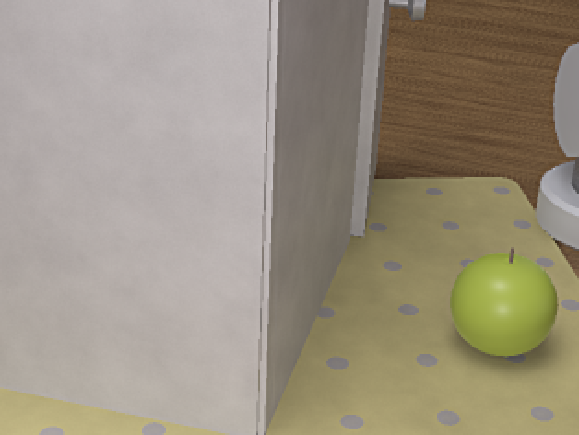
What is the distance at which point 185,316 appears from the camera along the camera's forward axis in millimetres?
600

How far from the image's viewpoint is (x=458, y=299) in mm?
696

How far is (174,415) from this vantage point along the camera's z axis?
637 mm

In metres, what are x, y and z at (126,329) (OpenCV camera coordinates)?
(-0.093, 0.064, 0.615)

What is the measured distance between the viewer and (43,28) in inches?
21.24

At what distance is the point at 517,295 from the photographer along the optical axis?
0.676 metres

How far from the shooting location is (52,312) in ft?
2.046

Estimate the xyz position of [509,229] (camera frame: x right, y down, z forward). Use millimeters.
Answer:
(177, 10, 866)

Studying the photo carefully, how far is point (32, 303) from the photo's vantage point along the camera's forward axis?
0.624 meters

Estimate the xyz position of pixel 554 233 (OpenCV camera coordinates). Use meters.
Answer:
(0.208, 0.012, 0.848)

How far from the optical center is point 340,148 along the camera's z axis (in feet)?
2.400

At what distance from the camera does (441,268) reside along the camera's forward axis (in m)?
0.809
